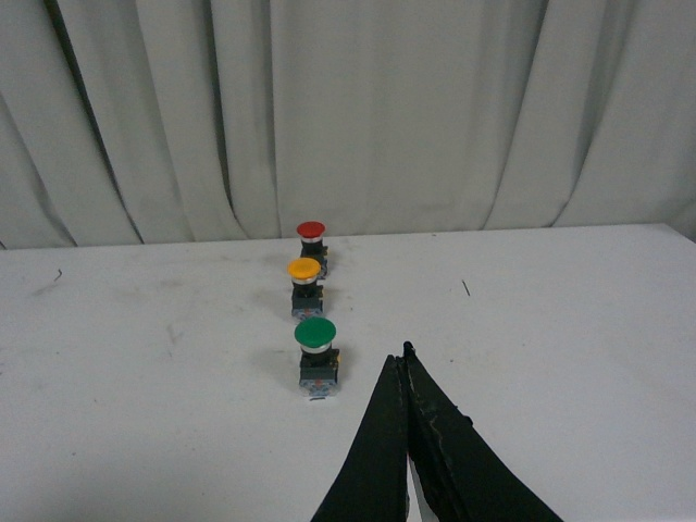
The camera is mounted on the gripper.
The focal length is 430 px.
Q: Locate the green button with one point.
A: 317,355
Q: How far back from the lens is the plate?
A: There isn't a plate in this view.
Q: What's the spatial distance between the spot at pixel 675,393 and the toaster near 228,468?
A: I don't see a toaster.
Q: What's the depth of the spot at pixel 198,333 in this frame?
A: about 20.2 in
